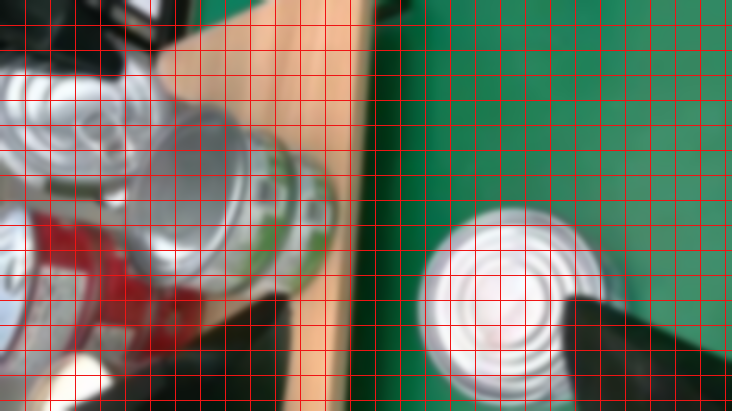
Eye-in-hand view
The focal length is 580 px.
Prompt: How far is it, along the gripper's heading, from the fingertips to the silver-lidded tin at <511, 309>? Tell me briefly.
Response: About 11.6 cm along the axis.

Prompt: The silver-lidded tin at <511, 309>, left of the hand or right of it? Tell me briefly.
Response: Easy: right.

